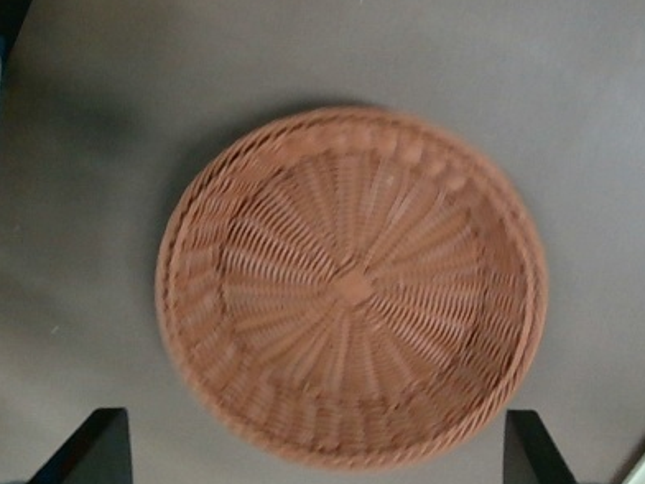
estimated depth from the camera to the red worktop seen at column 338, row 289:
not in this picture
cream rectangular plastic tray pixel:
not in the image
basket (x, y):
column 351, row 285
